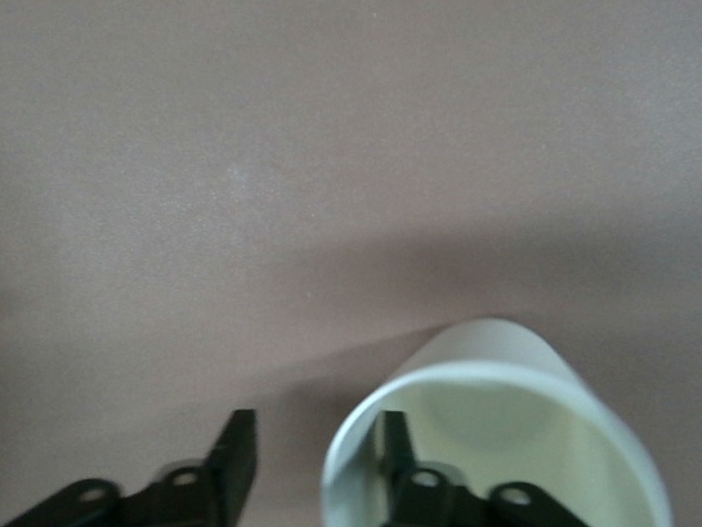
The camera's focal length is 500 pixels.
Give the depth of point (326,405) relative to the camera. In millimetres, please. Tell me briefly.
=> The distance from the camera to point (326,405) is 199 millimetres.
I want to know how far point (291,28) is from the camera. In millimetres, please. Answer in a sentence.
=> The distance from the camera to point (291,28) comes out to 192 millimetres.
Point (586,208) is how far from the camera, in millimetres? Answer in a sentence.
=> The distance from the camera to point (586,208) comes out to 192 millimetres.
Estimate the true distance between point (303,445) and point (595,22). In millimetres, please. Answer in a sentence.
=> The actual distance between point (303,445) and point (595,22) is close to 199 millimetres.
